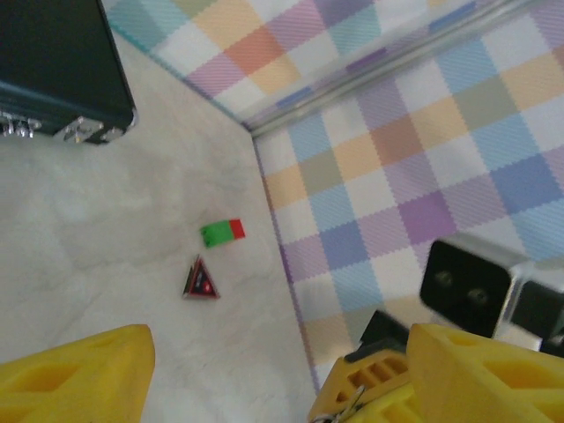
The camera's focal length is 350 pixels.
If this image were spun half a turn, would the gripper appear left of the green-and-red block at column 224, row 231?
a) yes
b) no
a
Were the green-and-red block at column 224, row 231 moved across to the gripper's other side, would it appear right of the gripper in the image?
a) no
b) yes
b
